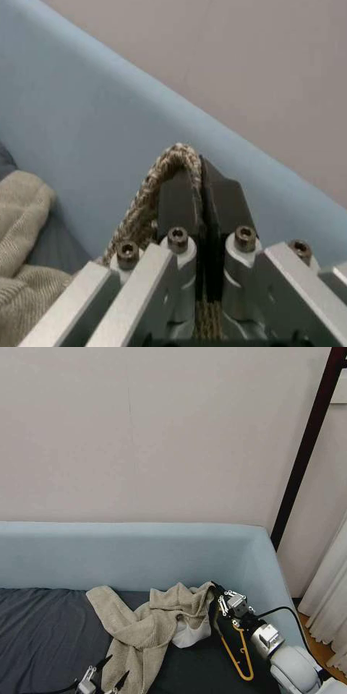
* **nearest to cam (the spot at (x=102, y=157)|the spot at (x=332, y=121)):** the spot at (x=332, y=121)
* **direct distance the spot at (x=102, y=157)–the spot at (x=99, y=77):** 6 inches
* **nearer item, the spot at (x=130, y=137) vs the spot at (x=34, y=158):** the spot at (x=130, y=137)
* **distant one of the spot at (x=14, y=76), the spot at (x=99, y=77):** the spot at (x=14, y=76)
